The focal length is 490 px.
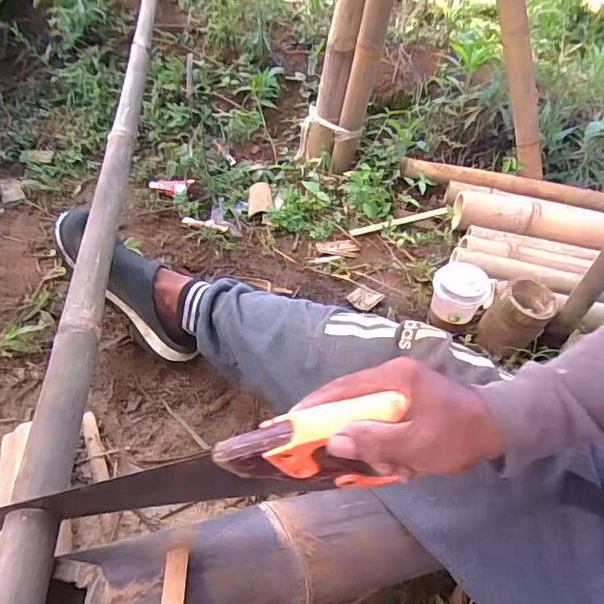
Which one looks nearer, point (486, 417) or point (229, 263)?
point (486, 417)

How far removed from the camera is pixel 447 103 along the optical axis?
1.152m

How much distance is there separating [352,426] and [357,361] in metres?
0.188

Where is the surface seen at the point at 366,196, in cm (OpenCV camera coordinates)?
(13.7, -22.2, 104.6)

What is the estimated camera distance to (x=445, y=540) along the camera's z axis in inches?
16.65

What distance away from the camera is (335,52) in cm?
99.9

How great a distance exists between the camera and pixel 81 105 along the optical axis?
1229mm

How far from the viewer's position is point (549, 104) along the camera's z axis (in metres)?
1.075

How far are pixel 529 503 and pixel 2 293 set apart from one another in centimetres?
81.0

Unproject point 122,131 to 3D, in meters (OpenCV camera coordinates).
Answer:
(-0.299, -0.282, 0.821)

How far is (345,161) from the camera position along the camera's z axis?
1.157 metres

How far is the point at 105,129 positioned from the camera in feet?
3.987

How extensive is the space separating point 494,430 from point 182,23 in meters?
1.430

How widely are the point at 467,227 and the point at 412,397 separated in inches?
30.40

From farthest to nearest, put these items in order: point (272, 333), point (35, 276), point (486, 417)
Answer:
point (35, 276), point (272, 333), point (486, 417)

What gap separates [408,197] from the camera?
1084 mm

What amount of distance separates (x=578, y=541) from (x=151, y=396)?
0.531 meters

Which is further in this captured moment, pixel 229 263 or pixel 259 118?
pixel 259 118

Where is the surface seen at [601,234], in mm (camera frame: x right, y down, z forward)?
(594, -133, 984)

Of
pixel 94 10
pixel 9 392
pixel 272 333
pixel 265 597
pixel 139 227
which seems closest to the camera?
pixel 265 597

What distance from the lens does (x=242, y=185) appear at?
1.083m

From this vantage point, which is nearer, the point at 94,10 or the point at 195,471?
the point at 195,471

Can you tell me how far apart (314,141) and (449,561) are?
0.924m
